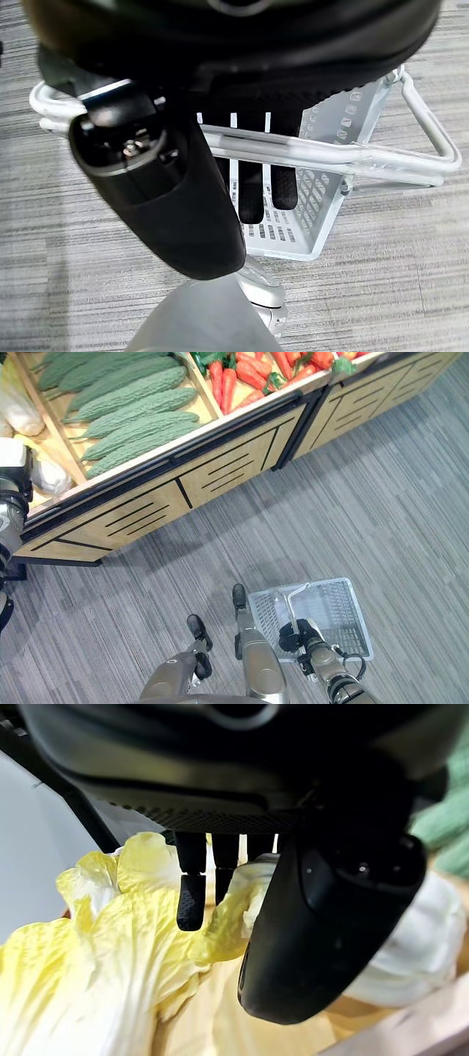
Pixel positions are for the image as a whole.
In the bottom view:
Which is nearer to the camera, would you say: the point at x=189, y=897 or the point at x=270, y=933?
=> the point at x=270, y=933
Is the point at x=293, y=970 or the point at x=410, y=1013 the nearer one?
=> The point at x=293, y=970 is in front.
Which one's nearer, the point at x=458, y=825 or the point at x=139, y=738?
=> I'd say the point at x=139, y=738.
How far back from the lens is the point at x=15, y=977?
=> Estimated at 0.181 metres.
